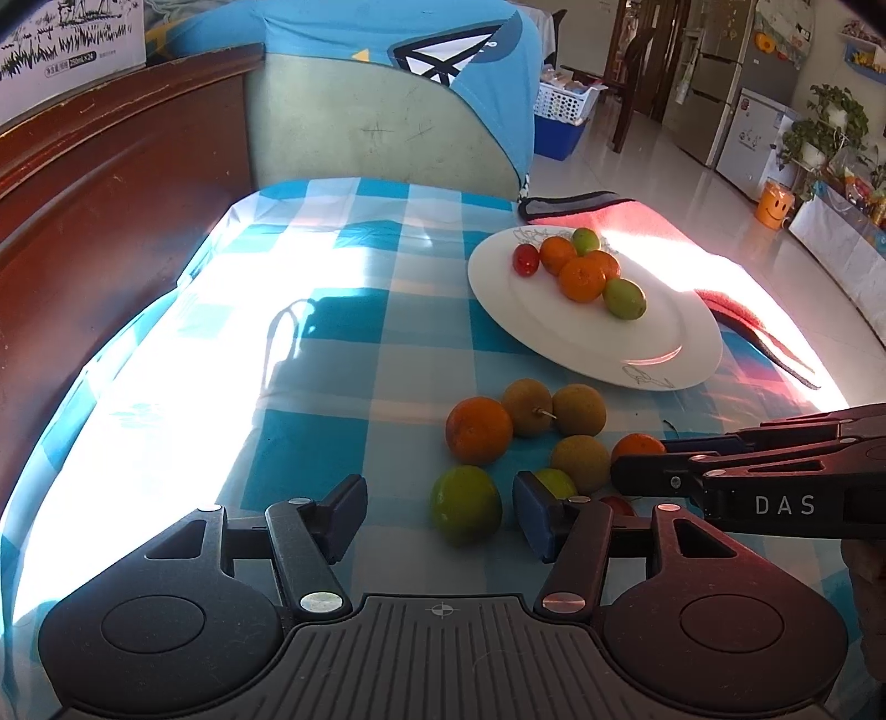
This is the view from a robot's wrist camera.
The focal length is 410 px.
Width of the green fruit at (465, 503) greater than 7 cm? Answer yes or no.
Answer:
no
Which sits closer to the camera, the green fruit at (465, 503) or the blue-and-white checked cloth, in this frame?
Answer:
the green fruit
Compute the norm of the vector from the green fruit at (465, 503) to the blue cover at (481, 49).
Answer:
approximately 40.8 cm
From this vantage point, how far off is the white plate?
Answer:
approximately 26.7 cm
